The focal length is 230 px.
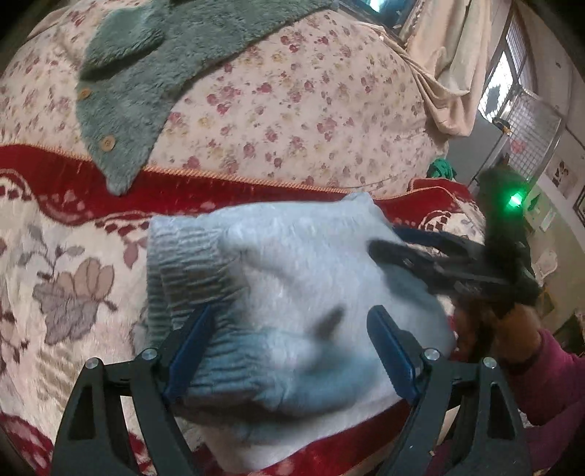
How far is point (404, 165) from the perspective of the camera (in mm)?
663

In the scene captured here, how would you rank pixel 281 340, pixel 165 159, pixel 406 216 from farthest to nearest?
1. pixel 406 216
2. pixel 165 159
3. pixel 281 340

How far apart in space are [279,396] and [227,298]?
6.2 centimetres

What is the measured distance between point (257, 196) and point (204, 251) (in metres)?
0.322

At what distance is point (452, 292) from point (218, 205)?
1.242ft

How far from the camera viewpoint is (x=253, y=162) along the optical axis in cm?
42.0

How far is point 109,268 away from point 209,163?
0.257 metres

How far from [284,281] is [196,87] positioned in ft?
1.360

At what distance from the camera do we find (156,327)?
109mm

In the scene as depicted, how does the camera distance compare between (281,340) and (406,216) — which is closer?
(281,340)

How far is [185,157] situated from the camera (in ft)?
1.152

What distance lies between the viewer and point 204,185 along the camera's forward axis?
0.378 metres

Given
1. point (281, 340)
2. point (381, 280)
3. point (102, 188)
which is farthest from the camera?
point (102, 188)

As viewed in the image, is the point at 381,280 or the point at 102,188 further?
the point at 102,188

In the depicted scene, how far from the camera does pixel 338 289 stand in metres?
0.149

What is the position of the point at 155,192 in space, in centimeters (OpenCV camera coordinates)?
(-23.4, -9.4, 33.0)

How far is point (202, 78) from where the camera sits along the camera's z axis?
322mm

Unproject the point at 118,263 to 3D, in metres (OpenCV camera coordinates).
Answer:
(-0.217, 0.021, 0.220)

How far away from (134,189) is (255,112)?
10.76 inches

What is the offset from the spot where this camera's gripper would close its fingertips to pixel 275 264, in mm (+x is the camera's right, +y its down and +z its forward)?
(-9, -24, 9)

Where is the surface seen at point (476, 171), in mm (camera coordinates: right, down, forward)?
(1074, -437, 924)

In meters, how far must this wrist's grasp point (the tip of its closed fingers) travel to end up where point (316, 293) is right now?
0.020

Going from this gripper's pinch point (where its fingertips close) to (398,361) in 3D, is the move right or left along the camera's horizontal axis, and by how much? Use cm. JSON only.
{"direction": "right", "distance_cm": 4.3}

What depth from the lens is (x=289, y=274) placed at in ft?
0.461

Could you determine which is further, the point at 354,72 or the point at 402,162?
the point at 402,162

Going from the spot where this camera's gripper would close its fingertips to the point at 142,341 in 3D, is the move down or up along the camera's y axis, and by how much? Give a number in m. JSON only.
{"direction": "down", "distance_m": 0.056}

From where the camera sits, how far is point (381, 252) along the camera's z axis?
180 mm
